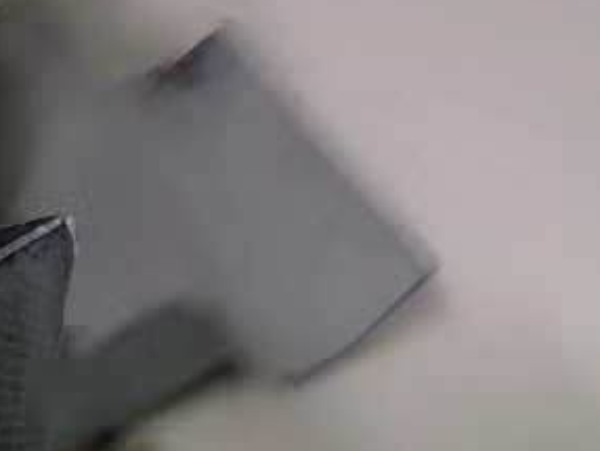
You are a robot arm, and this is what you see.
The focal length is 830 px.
<question>Does the spot at x=177, y=437 sit beyond the 8.3 centimeters mark from the camera? Return a boolean.</question>
<answer>true</answer>
<question>Does the spot at x=326, y=108 sit beyond the 20 centimeters mark from the camera? Return a boolean.</question>
<answer>true</answer>
<question>Does the spot at x=57, y=254 sit beyond the 20 centimeters mark from the camera? Return a boolean.</question>
<answer>false</answer>
<question>Does the spot at x=170, y=441 sit beyond the 9 centimeters mark from the camera? Return a boolean.</question>
<answer>true</answer>
